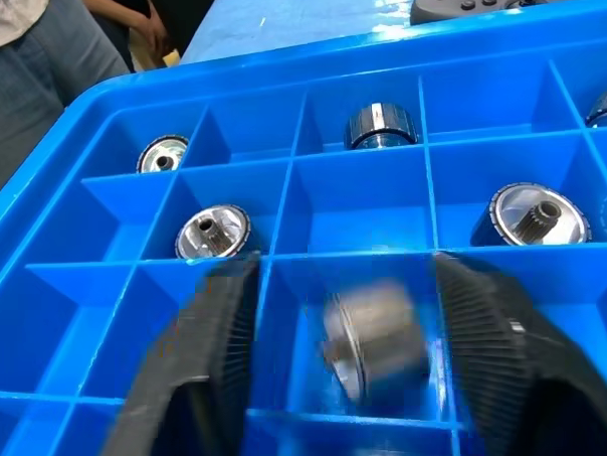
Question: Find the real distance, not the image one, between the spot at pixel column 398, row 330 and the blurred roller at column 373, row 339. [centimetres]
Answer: I'd say 0.8 centimetres.

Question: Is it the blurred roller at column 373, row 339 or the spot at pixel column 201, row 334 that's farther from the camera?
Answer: The blurred roller at column 373, row 339.

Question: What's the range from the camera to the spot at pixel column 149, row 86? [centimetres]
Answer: Maybe 18.8 centimetres.

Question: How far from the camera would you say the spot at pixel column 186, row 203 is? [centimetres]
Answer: Approximately 17.2 centimetres.

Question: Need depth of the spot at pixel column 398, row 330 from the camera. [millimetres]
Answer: 109 millimetres or so.

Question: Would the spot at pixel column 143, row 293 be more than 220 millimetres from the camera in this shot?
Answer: no

